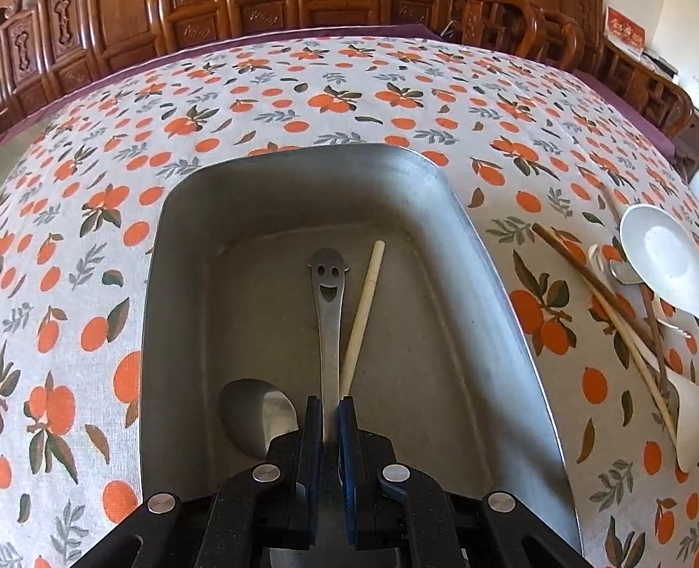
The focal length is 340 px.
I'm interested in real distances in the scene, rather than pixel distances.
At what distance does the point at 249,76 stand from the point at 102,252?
0.907 feet

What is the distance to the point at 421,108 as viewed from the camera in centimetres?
28.9

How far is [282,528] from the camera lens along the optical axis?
0.059 metres

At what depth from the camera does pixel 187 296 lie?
0.457 feet

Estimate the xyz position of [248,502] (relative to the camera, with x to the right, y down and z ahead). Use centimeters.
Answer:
(-2.2, 4.8, 6.1)

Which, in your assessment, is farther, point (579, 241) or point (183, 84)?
point (183, 84)

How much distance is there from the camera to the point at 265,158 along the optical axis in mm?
146

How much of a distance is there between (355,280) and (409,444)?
8.2cm

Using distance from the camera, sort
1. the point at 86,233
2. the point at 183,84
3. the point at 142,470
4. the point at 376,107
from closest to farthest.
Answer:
the point at 142,470
the point at 86,233
the point at 376,107
the point at 183,84

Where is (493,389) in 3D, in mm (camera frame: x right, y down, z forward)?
(57, 40, 119)

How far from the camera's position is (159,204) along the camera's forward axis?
0.672ft

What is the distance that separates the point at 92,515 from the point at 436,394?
6.84 inches

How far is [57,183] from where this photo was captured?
234 mm

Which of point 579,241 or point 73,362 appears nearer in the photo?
point 73,362

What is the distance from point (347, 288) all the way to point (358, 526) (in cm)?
11.7

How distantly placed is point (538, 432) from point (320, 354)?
9.6 centimetres

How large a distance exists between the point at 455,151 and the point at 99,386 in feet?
0.945

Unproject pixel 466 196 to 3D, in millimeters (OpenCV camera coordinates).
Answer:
(79, -61, 217)

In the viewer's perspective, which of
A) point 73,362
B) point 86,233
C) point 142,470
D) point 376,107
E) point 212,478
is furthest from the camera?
point 376,107

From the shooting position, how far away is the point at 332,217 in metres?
0.184

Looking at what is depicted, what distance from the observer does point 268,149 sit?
23.9 cm

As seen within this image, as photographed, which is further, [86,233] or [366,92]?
[366,92]

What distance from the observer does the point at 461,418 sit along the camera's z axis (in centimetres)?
13.3
